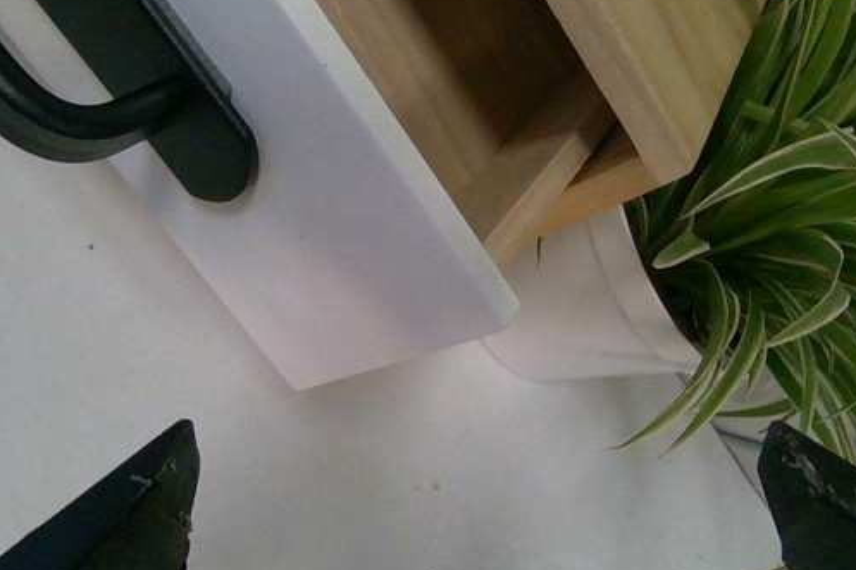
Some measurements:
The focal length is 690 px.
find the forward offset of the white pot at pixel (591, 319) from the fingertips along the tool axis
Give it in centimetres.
23.2 cm
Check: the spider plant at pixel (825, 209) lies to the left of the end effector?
no
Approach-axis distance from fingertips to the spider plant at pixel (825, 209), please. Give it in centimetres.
17.7 cm
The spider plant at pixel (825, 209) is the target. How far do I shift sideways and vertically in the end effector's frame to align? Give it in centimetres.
15.9 cm to the right and 4.1 cm down
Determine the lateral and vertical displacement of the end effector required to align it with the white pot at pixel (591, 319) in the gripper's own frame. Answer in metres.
0.087 m to the right and 0.129 m down
